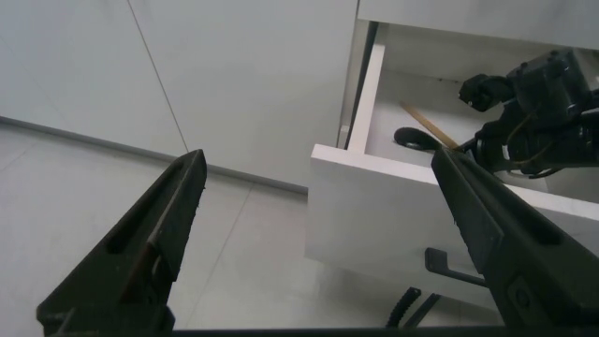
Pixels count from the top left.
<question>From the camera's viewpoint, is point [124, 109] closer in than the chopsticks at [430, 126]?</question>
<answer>No</answer>
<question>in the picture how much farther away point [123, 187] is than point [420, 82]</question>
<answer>23.2 cm</answer>
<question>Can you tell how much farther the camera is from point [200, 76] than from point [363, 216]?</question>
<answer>29.9 cm</answer>
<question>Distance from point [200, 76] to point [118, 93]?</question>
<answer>24.5 cm</answer>
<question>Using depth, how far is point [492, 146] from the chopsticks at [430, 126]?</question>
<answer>18.1 cm</answer>
